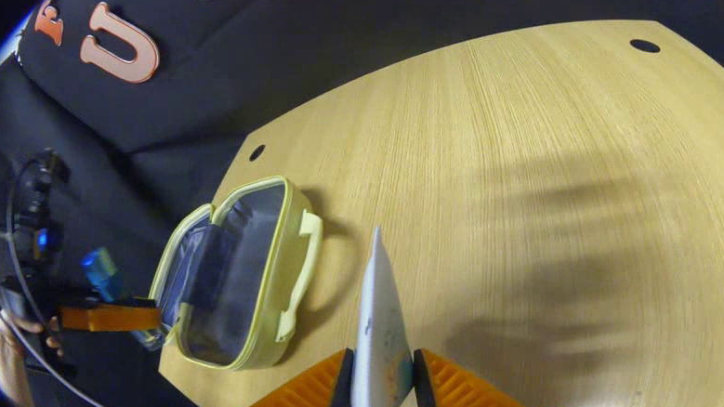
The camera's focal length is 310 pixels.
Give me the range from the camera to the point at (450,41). 0.454 m
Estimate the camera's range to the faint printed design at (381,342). 0.108 m
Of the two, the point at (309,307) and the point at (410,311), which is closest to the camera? the point at (410,311)
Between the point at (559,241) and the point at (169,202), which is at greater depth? the point at (169,202)
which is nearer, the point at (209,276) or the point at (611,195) the point at (611,195)
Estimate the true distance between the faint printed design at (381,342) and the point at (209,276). 0.392 m
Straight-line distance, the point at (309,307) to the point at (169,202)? 0.759 m
